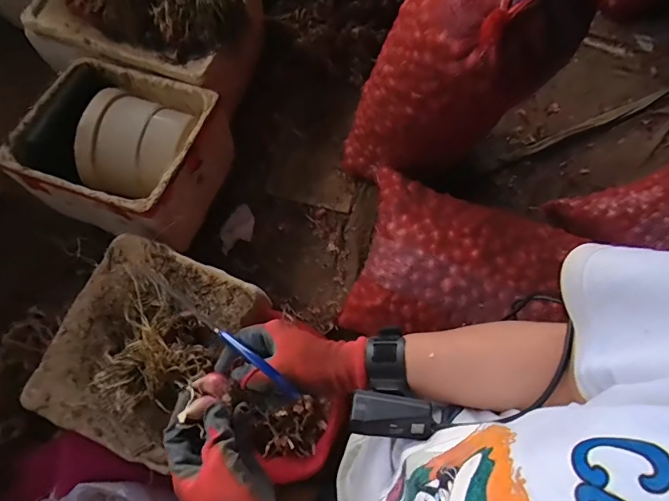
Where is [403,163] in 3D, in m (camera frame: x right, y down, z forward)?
(0.221, -0.281, 1.388)

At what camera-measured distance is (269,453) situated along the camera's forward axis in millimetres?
1073

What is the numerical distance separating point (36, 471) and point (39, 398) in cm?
40.6

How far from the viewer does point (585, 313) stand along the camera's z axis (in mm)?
319

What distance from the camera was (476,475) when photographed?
0.263 metres

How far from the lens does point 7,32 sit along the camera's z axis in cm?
167.8

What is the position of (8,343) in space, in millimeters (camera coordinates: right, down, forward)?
(-940, 266, 1232)

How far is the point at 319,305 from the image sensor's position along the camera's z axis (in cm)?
142.0

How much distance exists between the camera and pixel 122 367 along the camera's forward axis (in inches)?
36.53

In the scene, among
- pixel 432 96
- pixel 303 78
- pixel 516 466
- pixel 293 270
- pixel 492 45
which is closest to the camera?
pixel 516 466

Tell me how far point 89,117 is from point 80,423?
2.525ft

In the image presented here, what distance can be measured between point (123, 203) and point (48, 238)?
22.36 inches

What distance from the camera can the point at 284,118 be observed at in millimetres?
1601

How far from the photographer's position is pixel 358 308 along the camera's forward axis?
4.219ft

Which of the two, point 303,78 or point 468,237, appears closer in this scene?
point 468,237

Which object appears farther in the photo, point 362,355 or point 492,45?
point 492,45

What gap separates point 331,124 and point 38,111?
954 millimetres

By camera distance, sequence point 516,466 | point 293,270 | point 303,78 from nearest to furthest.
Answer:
point 516,466 < point 293,270 < point 303,78

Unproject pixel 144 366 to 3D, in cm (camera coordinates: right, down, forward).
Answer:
(-40.3, 24.5, 91.3)

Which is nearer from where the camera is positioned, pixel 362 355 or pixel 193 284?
pixel 362 355

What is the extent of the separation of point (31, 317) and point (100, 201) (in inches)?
18.43

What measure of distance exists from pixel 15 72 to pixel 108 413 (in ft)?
4.673

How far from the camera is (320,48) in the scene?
163.7 cm
